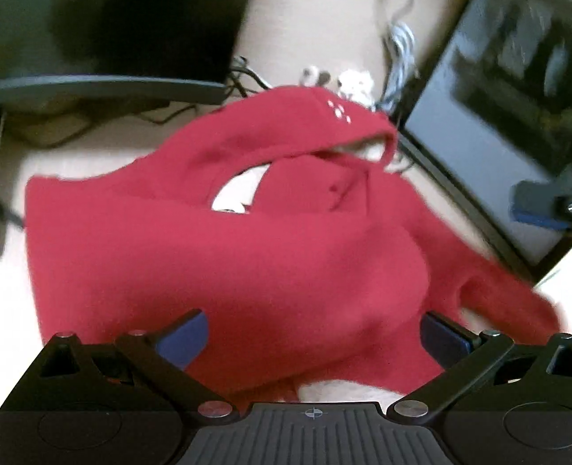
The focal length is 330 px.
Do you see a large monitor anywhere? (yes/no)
yes
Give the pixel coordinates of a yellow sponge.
There isn't a yellow sponge in this view.
